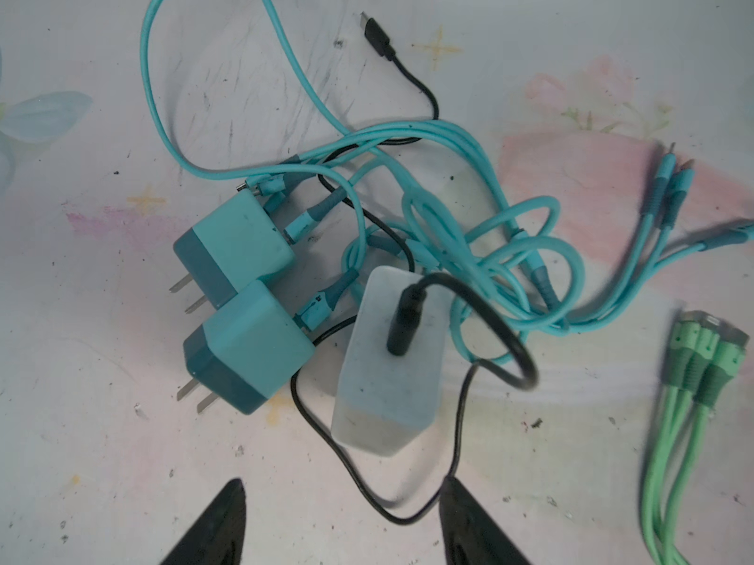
Relative to the end effector, the black USB connector at (x=375, y=36) falls on the right.
